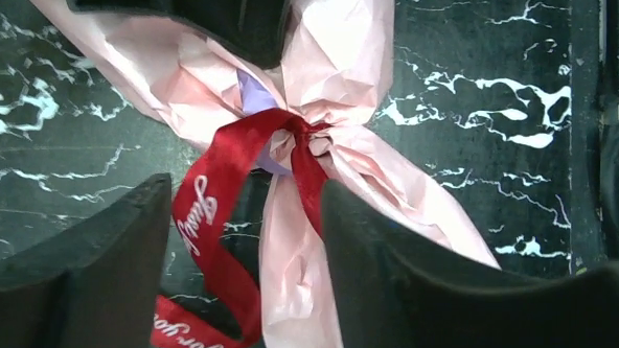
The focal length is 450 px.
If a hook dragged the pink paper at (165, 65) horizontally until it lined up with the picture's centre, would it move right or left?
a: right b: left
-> a: right
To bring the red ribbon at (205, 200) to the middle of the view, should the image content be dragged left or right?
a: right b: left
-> a: right
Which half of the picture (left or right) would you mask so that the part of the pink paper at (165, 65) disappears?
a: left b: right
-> a: left
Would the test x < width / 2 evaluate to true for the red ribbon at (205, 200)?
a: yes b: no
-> a: yes
